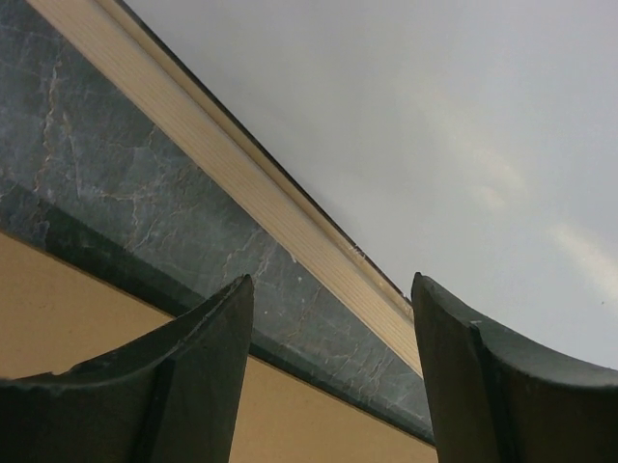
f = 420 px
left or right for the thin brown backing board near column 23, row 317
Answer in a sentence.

Horizontally, the thin brown backing board near column 23, row 317 is offset from the gripper to the left.

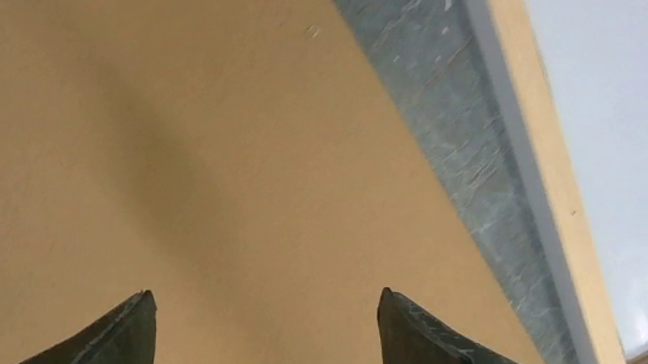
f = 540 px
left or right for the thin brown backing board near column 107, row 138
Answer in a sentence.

Horizontally, the thin brown backing board near column 107, row 138 is offset from the gripper to the left.

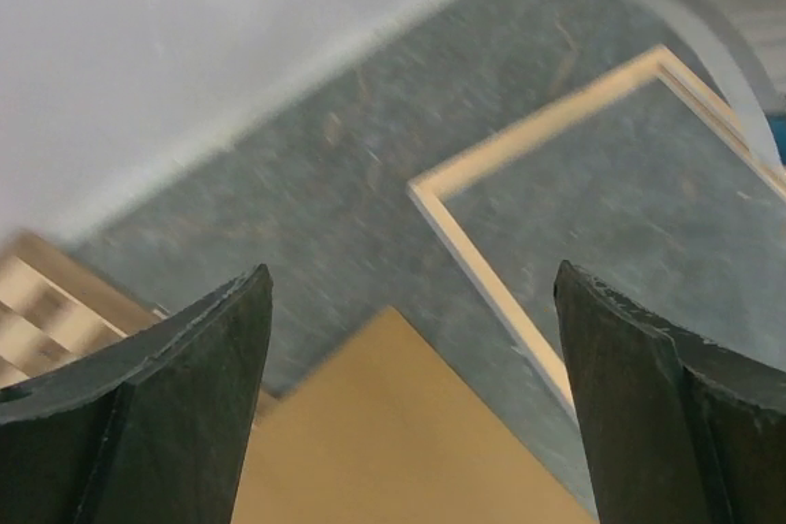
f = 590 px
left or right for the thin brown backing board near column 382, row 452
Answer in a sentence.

Horizontally, the thin brown backing board near column 382, row 452 is offset from the gripper to the left.

